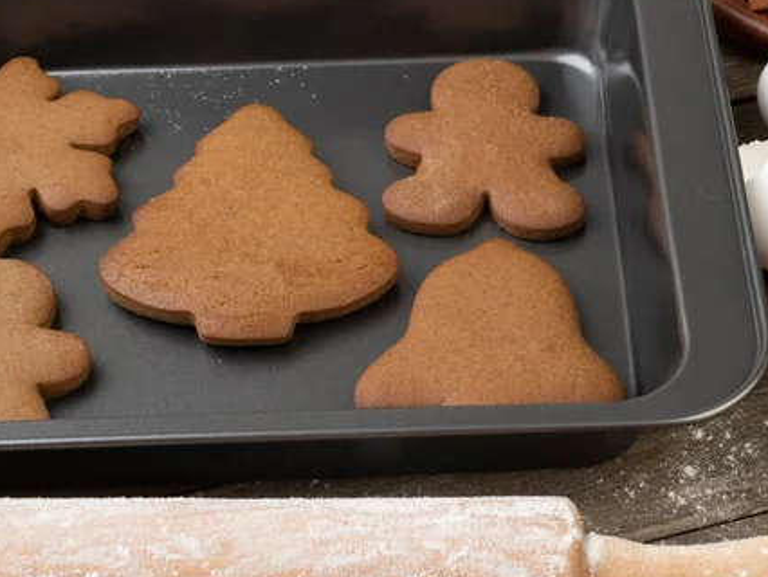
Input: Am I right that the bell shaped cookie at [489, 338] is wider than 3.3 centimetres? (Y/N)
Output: Y
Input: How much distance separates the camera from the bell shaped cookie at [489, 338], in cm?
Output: 72.1 centimetres
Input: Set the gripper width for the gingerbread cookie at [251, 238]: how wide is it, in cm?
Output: 9.6 centimetres
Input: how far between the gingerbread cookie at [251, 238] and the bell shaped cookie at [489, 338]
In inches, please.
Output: 3.9 inches
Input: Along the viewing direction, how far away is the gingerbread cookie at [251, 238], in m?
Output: 0.758 metres
